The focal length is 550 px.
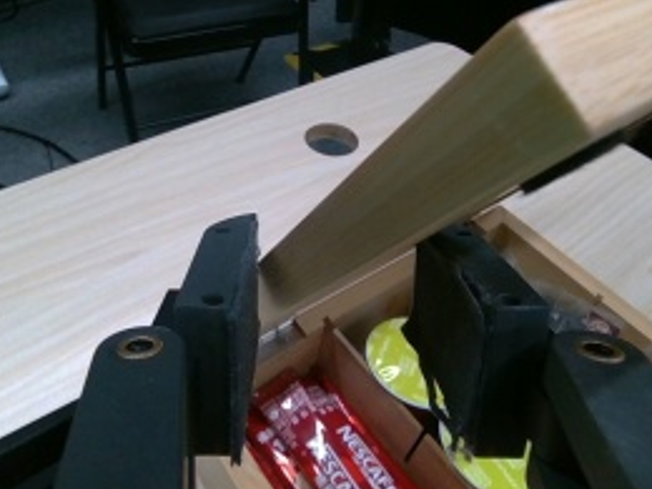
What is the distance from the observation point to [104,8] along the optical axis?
1030 millimetres

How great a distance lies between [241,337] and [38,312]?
0.31m

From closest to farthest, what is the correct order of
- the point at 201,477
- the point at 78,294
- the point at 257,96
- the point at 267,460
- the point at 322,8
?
1. the point at 267,460
2. the point at 201,477
3. the point at 78,294
4. the point at 257,96
5. the point at 322,8

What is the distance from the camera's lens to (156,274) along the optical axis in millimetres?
371

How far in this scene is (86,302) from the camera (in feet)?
1.14

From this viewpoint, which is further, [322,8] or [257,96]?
[322,8]

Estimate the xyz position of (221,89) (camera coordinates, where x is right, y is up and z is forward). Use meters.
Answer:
(-0.326, 0.485, 1.674)

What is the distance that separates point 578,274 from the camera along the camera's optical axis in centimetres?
31.8

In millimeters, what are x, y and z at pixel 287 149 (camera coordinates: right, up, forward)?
(-35, 85, 484)

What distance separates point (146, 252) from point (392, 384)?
0.21 metres

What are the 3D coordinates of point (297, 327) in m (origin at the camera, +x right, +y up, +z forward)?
(-0.015, -0.041, 0.270)

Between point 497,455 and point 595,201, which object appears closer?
point 497,455

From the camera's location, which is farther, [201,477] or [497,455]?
[201,477]

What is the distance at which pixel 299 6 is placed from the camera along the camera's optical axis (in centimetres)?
118.3

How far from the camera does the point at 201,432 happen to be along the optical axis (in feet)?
0.26

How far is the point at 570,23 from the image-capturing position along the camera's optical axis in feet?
0.17

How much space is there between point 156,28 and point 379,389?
100.8cm

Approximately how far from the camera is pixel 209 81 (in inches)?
66.69

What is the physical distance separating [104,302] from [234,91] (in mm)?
1420

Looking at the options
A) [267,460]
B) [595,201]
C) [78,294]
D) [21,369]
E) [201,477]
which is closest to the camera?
[267,460]

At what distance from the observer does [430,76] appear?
0.60m

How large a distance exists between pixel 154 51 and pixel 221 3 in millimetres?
181
